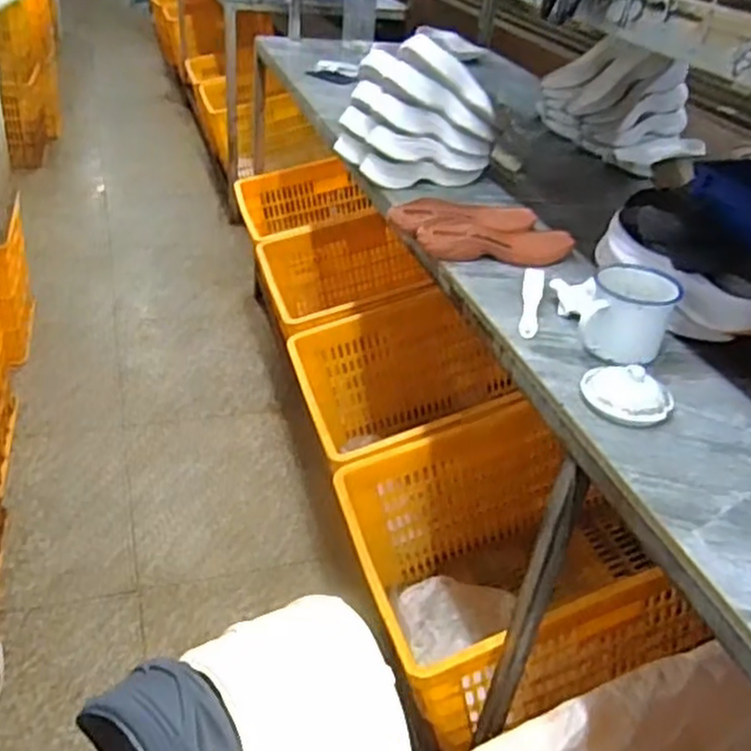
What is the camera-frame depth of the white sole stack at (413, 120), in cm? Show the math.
Edges: (339, 118), (495, 118)
True size across the line of sight ~ 29.2 cm
Size in the image = 495 - 339 = 156 px
Focal length ~ 750 px
Distance from the camera = focal length * true size / size in the image = 750 * 29.2 / 156 = 140.4 cm
